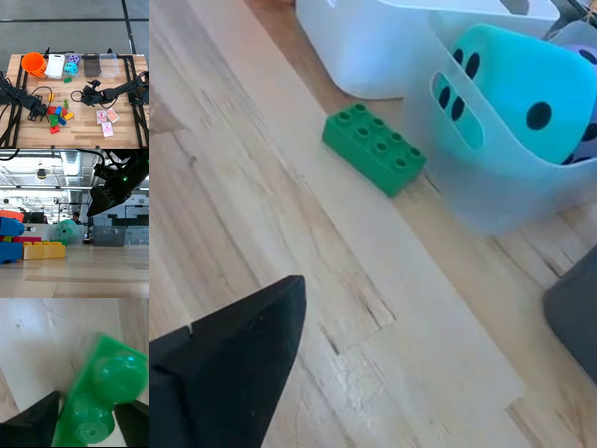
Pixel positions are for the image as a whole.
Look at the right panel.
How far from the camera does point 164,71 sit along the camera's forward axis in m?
0.28

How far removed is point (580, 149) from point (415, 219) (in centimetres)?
13.2

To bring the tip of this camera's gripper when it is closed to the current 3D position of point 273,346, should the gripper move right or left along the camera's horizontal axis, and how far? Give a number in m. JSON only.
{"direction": "left", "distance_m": 0.044}

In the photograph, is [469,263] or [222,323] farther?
[469,263]

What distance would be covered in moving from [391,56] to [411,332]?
0.19 m

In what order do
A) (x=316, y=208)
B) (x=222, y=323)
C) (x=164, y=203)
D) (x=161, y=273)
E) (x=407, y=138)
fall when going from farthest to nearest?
(x=407, y=138), (x=316, y=208), (x=164, y=203), (x=161, y=273), (x=222, y=323)

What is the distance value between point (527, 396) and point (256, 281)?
15.8cm

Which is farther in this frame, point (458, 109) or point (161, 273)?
point (458, 109)

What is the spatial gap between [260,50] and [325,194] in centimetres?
14.0

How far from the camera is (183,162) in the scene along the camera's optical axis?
24.1 centimetres

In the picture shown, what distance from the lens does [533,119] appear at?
0.23 m

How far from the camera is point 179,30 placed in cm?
30.3

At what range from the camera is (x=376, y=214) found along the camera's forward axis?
0.26 m

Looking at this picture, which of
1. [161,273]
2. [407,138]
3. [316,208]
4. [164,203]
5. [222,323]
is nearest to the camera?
[222,323]

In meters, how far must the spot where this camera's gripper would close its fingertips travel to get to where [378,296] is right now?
0.12

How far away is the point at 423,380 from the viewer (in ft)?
0.67

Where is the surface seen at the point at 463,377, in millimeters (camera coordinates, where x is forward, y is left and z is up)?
(211, -48, -82)

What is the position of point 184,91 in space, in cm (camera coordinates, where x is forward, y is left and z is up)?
(27.2, 11.9, 8.5)

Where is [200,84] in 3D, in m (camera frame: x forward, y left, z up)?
(0.279, 0.112, 0.092)

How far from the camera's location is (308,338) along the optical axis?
20.2 centimetres

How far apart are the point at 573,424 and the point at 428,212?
15.2 cm

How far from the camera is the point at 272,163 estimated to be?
0.26 metres

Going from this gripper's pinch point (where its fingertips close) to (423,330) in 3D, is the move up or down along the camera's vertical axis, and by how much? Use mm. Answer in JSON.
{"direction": "down", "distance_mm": 40}

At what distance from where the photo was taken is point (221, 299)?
0.20 m

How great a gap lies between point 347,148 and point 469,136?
80 mm

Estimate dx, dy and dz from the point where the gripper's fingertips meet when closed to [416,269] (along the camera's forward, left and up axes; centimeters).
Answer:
(13.5, -0.5, -0.8)

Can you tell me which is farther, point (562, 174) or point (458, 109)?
point (458, 109)
